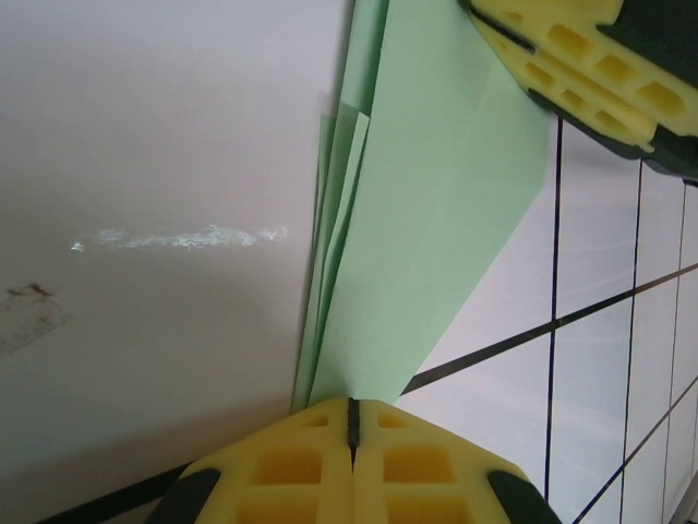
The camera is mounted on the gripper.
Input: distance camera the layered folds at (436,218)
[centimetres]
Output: 11.4
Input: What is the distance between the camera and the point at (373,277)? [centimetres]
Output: 10.0
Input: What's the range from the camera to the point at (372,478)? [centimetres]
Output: 6.2
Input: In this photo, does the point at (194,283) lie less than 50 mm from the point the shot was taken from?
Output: no
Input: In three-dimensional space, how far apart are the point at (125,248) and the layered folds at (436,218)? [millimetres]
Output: 76
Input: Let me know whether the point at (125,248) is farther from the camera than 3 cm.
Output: yes
